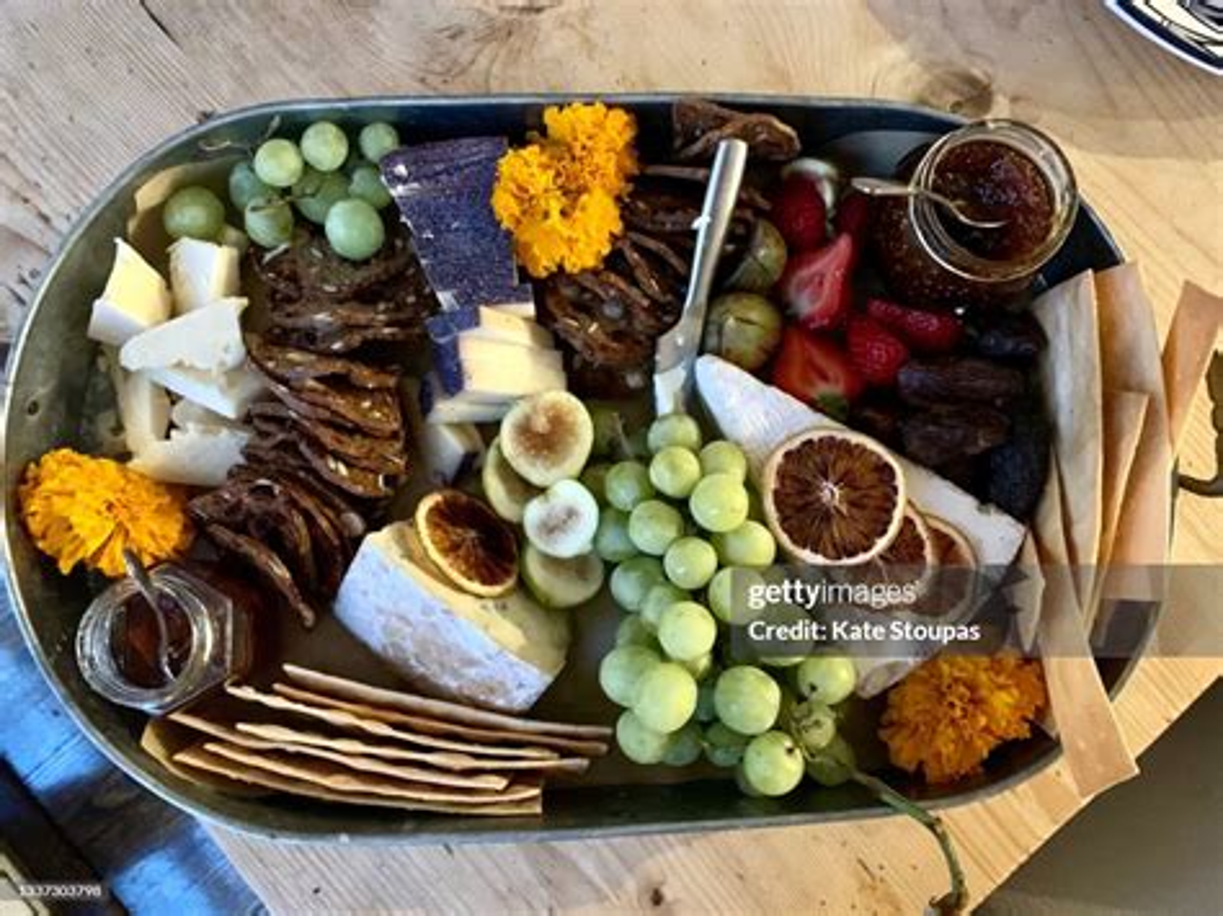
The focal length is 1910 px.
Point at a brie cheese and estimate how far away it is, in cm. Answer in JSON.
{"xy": [447, 628], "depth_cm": 71.2}
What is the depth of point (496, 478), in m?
0.733
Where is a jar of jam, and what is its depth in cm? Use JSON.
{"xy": [984, 192], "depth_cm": 71.9}
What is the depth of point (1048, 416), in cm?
72.8
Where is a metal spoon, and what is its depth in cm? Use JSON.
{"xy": [922, 192], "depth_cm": 70.5}
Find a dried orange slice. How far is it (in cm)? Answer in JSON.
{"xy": [834, 496], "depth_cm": 70.9}
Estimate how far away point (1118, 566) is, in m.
0.713
